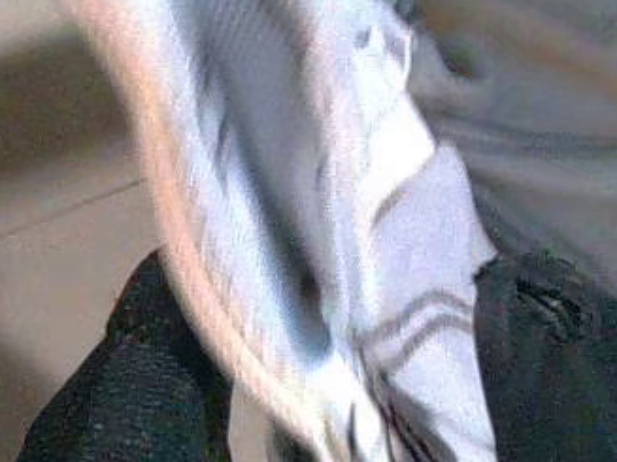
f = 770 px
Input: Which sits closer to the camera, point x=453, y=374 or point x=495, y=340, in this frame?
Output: point x=495, y=340
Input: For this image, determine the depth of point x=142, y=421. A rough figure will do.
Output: approx. 7 cm
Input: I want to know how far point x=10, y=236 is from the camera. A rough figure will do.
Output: approx. 86 cm
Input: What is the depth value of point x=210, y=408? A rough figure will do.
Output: approx. 7 cm
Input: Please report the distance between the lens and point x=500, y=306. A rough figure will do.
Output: approx. 9 cm
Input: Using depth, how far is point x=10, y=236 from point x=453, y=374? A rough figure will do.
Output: approx. 83 cm
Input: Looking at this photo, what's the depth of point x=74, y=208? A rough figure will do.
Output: approx. 88 cm
